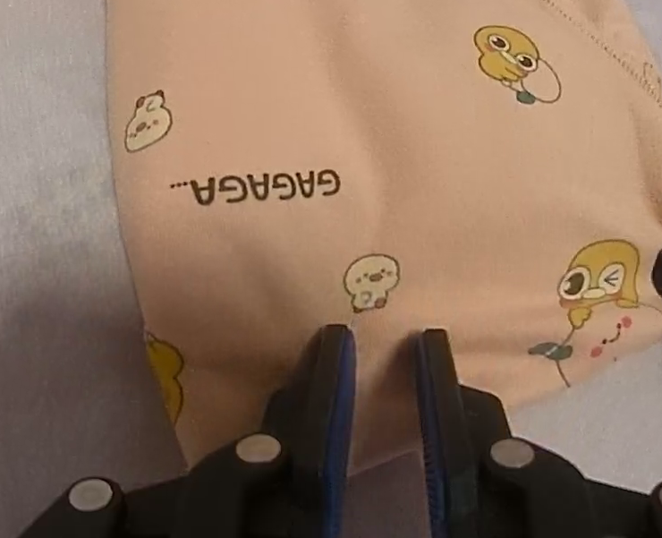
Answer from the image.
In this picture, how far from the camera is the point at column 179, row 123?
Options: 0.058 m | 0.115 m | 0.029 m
0.115 m
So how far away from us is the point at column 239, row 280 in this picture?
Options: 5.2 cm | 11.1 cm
11.1 cm
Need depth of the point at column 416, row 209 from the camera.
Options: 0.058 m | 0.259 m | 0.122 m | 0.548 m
0.122 m
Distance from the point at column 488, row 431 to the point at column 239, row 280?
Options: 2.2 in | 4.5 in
2.2 in
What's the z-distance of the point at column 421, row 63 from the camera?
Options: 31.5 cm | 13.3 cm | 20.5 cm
13.3 cm
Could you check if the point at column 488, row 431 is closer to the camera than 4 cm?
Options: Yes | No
No
